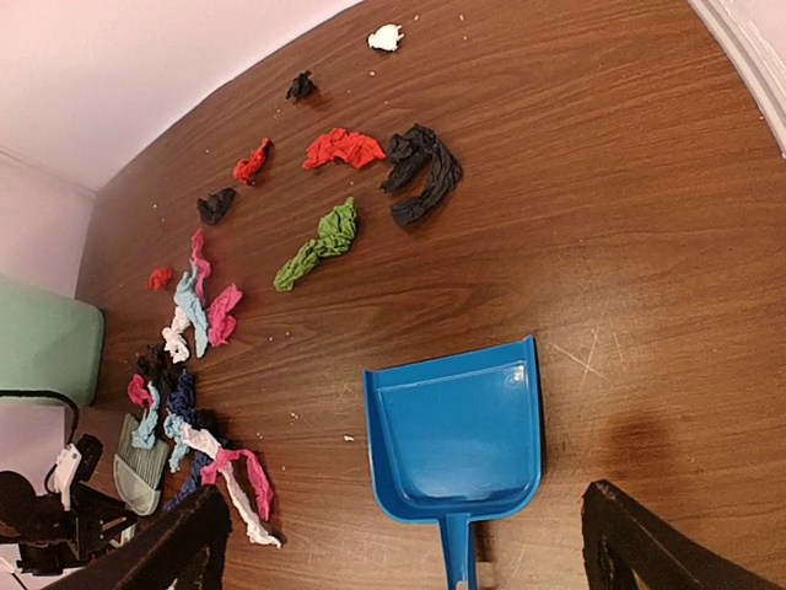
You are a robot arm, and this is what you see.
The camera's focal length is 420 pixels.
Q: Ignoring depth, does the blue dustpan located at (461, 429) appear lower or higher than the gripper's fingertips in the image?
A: higher
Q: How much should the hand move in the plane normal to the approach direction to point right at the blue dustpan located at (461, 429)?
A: right 4.0cm; down 10.6cm
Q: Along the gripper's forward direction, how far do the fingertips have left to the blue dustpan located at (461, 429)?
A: about 14.7cm
